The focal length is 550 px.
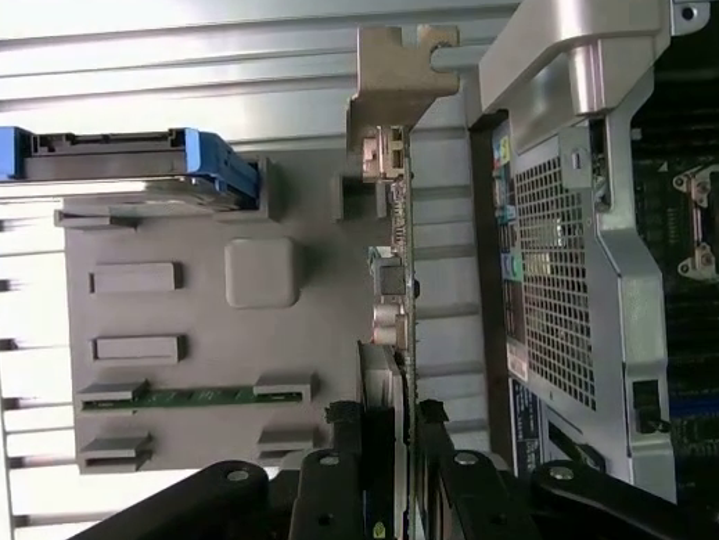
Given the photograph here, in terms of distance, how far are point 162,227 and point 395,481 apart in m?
0.266

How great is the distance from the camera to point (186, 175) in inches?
8.30

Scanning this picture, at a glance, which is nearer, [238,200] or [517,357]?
[238,200]

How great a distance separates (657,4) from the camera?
194 millimetres

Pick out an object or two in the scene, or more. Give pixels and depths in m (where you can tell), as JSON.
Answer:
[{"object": "slim green memory stick", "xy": [197, 395], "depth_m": 0.349}, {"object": "gpu", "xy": [398, 238]}]

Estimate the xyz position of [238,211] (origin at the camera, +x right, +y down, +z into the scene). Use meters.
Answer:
(-0.070, -0.035, 0.318)

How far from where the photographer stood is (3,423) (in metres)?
0.370

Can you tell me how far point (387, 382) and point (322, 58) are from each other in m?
0.274

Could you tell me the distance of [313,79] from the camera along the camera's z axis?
1.183 feet

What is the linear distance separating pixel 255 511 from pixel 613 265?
16.0 centimetres

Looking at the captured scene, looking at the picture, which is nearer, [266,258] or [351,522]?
[351,522]

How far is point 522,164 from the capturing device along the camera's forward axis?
0.295m

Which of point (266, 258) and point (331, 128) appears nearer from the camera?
point (266, 258)

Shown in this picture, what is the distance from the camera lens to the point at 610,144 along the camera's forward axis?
0.695ft

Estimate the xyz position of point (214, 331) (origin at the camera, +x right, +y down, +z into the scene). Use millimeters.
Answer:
(-96, 40, 360)

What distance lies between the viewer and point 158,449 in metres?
0.363

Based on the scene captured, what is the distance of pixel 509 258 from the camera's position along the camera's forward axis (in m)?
0.333

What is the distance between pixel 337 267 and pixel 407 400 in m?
0.219
